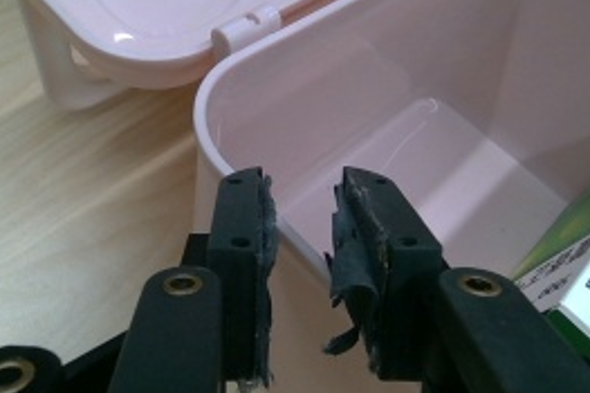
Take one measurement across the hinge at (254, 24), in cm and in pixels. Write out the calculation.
Actual size ≈ 2.1 cm
Endpoints: (213, 47), (278, 11)
Size in pixels = √((278 - 213)² + (47 - 11)²) = 74 px
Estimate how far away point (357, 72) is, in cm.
20.3
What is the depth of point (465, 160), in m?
0.29
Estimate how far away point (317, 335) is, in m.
0.11
